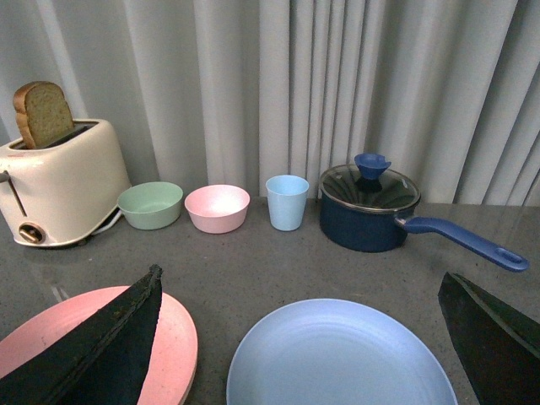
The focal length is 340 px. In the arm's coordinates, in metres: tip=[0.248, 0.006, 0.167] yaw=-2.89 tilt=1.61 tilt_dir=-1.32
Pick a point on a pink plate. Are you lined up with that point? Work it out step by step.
Pink plate: pixel (173, 359)
Going straight down, the gripper lands: below the picture
Error right in the picture ≈ -0.122 m
Error up in the picture ≈ 0.165 m
Picture right, in the arm's axes = (cos(yaw), sin(yaw)) = (cos(-2.89), sin(-2.89)) = (-0.969, -0.249)
Picture up, in the arm's axes = (-sin(yaw), cos(yaw)) = (0.249, -0.969)
Move = error right × picture right + error up × picture up = -0.122 × (-0.969, -0.249) + 0.165 × (0.249, -0.969) = (0.159, -0.130) m
Goal = tip + move = (0.248, 0.006) + (0.159, -0.130) = (0.407, -0.124) m
Distance to move = √(0.159² + (-0.130)²) = 0.205 m
Lined up (within 0.02 m)? 0.205 ≥ 0.02, so no
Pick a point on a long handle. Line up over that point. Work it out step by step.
Long handle: pixel (490, 251)
Going straight down, the gripper lands: below the picture
Error right in the picture ≈ 0.258 m
Error up in the picture ≈ 0.263 m
Picture right, in the arm's axes = (cos(yaw), sin(yaw)) = (cos(-2.89), sin(-2.89)) = (-0.969, -0.249)
Picture up, in the arm's axes = (-sin(yaw), cos(yaw)) = (0.249, -0.969)
Move = error right × picture right + error up × picture up = 0.258 × (-0.969, -0.249) + 0.263 × (0.249, -0.969) = (-0.185, -0.319) m
Goal = tip + move = (0.248, 0.006) + (-0.185, -0.319) = (0.063, -0.313) m
Distance to move = √((-0.185)² + (-0.319)²) = 0.369 m
Lined up to begin with (within 0.02 m)? 0.369 ≥ 0.02, so no
